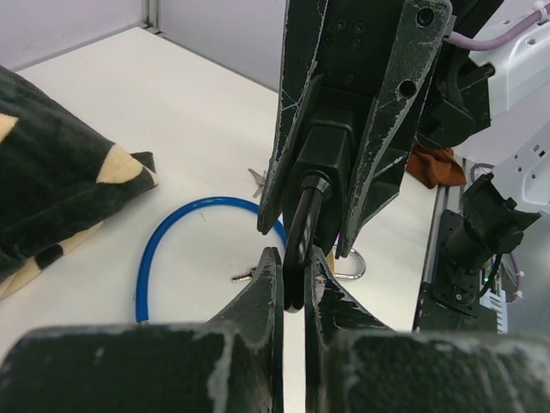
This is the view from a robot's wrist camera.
distance from camera to pixel <448, 131>?
A: 13.4 centimetres B: 28.8 centimetres
Answer:
B
Looking at this photo, is pixel <435, 253> farther from the camera than pixel <451, 178>?
A: No B: Yes
Answer:
A
Estimate the real-world distance between pixel <435, 253> and pixel <526, 216>.
A: 14.3 centimetres B: 27.7 centimetres C: 7.4 centimetres
Answer:
A
Let me know how far beyond pixel <356, 179> pixel <58, 132> sits along the viewing direction.
A: 44.0 centimetres B: 5.1 centimetres C: 10.5 centimetres D: 21.5 centimetres
Answer:
D
camera to pixel <526, 216> distance pls
A: 44.0 centimetres B: 61.7 centimetres
Answer:
A
Say the depth of pixel <548, 327>.
A: 50.8 centimetres B: 126.0 centimetres C: 80.0 centimetres D: 198.4 centimetres
Answer:
A
How much is the distance from pixel <448, 131> to pixel <548, 327>?
A: 187.8 centimetres B: 41.5 centimetres C: 88.3 centimetres
Answer:
B
If you stretched a string from pixel <58, 132> straight to pixel <451, 178>, how long would it be?
A: 194.6 centimetres B: 111.0 centimetres C: 63.3 centimetres D: 341.3 centimetres
Answer:
C
